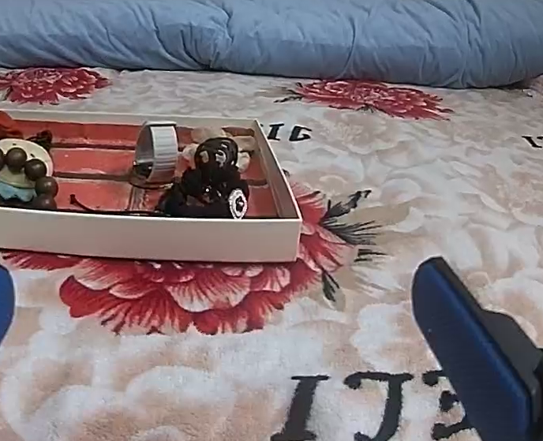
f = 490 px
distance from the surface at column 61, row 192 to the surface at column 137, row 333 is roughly 193 mm
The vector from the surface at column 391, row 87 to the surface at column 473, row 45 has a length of 204 mm.
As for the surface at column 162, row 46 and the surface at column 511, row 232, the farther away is the surface at column 162, row 46.
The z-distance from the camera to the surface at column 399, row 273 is 342 mm.
